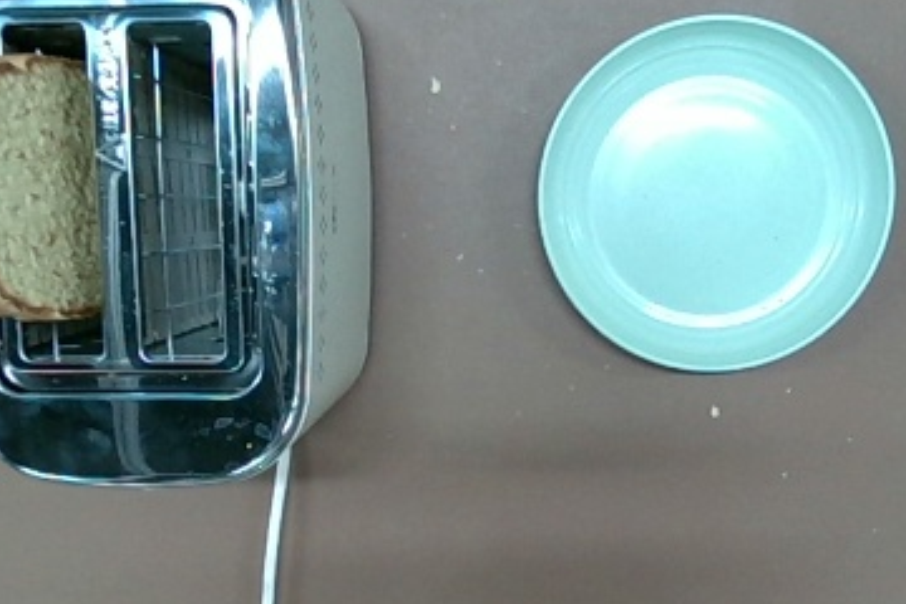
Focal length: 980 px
For my lab report, what is the width of the mint-green plate?
Answer: 19.9 cm
How far from the camera would you say the mint-green plate is?
Answer: The depth is 56.1 cm.
